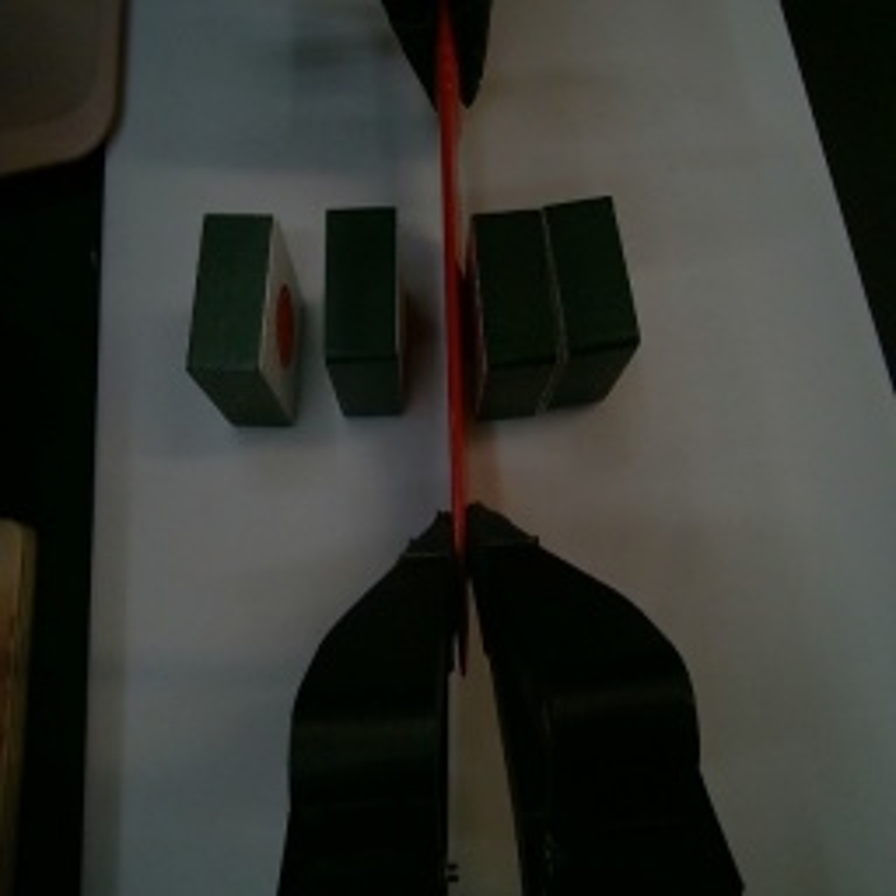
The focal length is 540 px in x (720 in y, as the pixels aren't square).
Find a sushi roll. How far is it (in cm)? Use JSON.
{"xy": [362, 309], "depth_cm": 15.2}
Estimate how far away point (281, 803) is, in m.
0.161
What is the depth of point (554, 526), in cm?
17.9
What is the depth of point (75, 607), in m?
0.173
